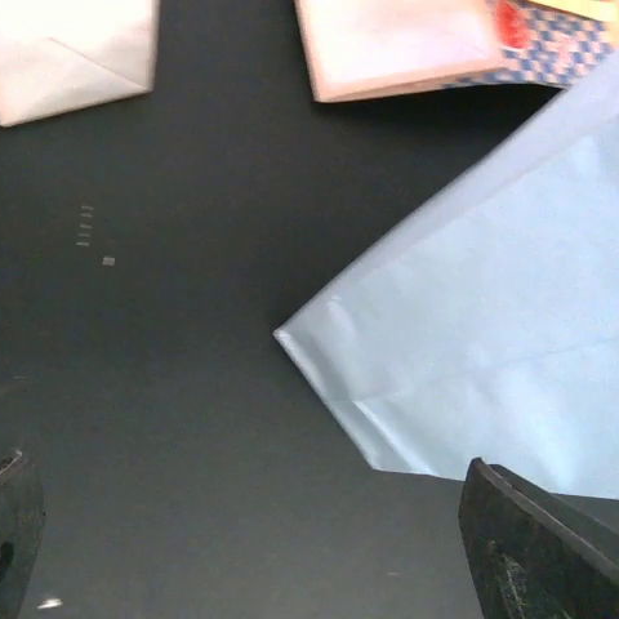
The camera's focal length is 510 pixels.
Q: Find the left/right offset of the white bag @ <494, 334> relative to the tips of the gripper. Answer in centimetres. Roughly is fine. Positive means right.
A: +8
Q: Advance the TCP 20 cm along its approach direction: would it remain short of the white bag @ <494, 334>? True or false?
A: False.
